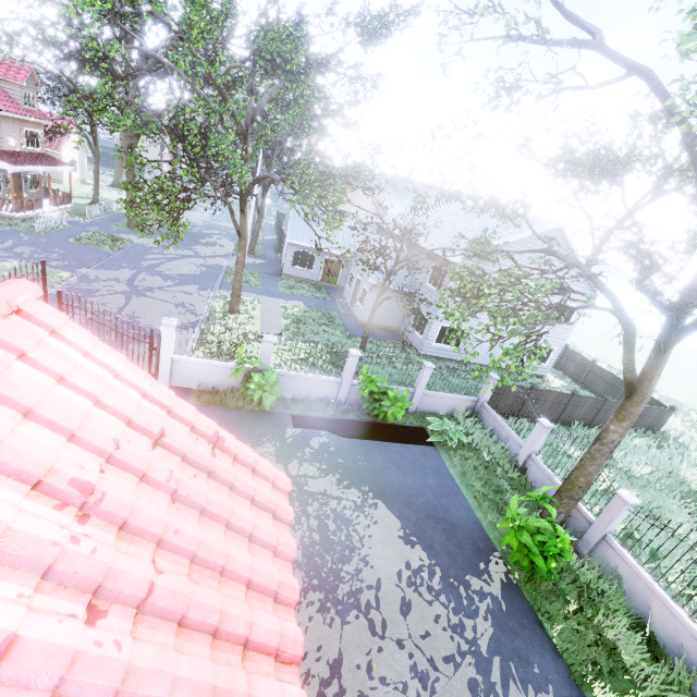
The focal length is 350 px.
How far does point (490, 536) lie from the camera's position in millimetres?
10516

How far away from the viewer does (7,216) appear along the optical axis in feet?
75.2

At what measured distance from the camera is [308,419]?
1306 centimetres

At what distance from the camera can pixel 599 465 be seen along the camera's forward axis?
392 inches

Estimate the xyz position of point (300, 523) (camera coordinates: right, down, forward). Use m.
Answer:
(-1.26, 4.54, 9.05)

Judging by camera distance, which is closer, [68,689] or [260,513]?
[68,689]

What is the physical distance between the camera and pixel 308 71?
1212 cm

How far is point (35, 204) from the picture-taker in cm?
2505

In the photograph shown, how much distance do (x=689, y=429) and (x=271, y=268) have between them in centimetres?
3325

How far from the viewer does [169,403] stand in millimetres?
4559

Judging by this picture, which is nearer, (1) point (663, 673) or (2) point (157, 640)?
(2) point (157, 640)

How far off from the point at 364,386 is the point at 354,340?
7994 mm

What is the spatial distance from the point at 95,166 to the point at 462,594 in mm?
42322

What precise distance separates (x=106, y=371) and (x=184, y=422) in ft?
3.65

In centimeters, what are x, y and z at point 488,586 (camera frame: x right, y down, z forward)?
(358, 609, 892)

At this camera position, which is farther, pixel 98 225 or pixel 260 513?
pixel 98 225

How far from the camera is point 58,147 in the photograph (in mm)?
36875

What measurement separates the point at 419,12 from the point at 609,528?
14.0 meters

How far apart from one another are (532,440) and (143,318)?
17651mm

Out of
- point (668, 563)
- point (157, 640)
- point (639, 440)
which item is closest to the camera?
point (157, 640)

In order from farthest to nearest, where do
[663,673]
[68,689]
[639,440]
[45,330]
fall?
[639,440] > [663,673] > [45,330] > [68,689]

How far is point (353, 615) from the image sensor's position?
7.41 meters

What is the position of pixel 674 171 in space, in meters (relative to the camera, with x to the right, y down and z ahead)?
(9.20, -4.99, 9.83)
